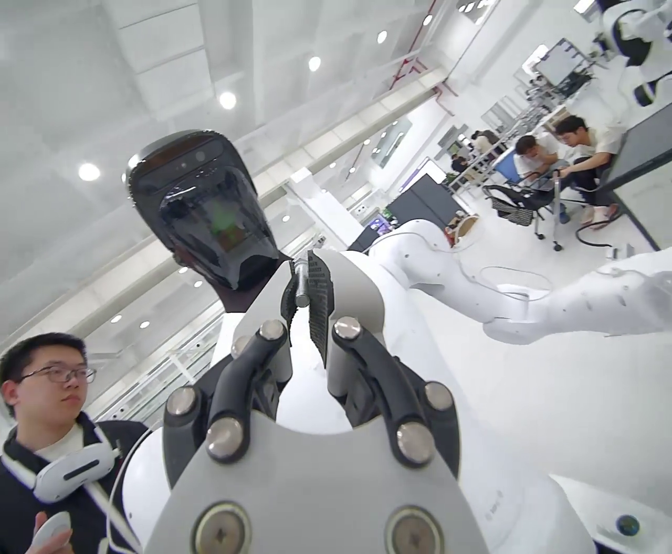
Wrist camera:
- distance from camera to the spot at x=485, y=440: 334mm
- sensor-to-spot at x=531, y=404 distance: 1245mm
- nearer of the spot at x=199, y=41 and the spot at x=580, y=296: the spot at x=580, y=296
